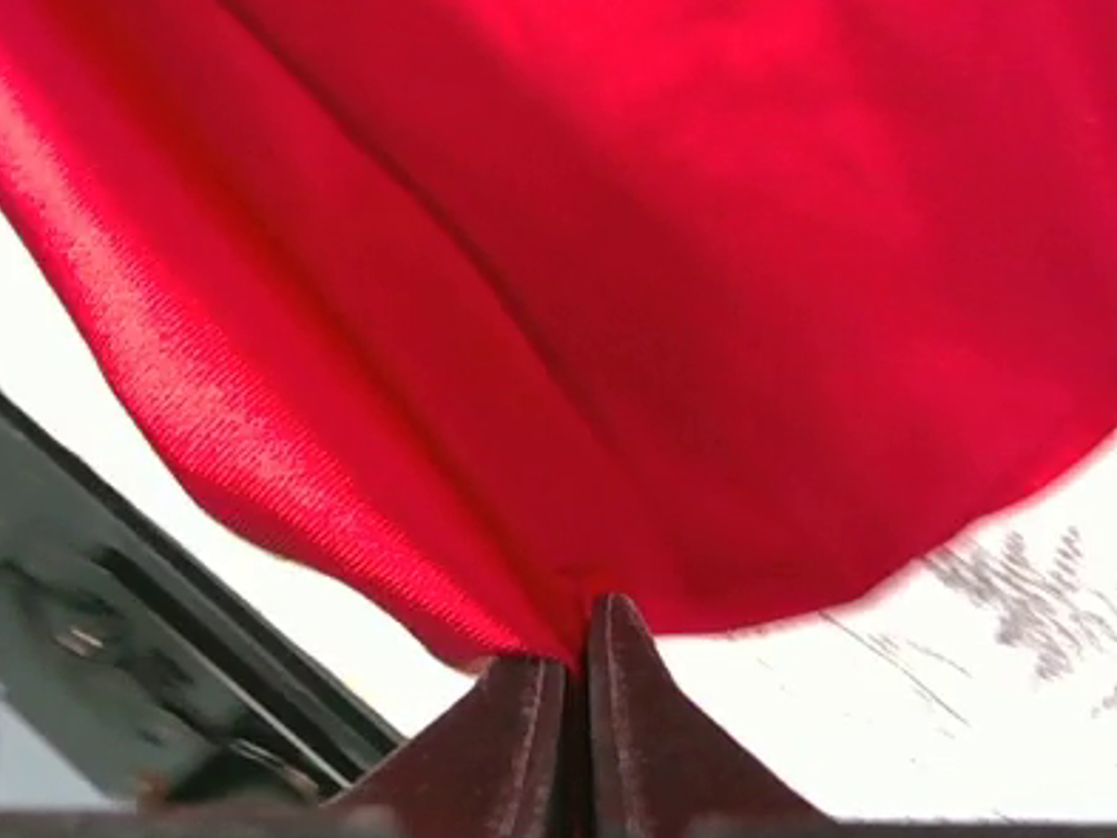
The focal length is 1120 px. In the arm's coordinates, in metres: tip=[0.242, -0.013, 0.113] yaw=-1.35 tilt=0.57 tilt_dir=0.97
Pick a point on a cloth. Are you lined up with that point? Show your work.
Cloth: at (763, 154)
Spot straight below the gripper: (785, 362)
Offset right in the image ≈ -0.007 m
Offset up in the image ≈ 0.042 m
Image right, in the arm's axes = (cos(yaw), sin(yaw)) = (cos(-1.35), sin(-1.35)) = (0.219, -0.976)
Image up, in the arm's axes = (-sin(yaw), cos(yaw)) = (0.976, 0.219)
Move = offset right * image right + offset up * image up = -0.007 * (0.219, -0.976) + 0.042 * (0.976, 0.219) = (0.039, 0.016) m
Goal = tip + move = (0.242, -0.013) + (0.039, 0.016) = (0.281, 0.003) m
Distance to move = sqrt(0.039^2 + 0.016^2) = 0.042 m
Lined up (within 0.02 m)? 0.042 >= 0.02, so no
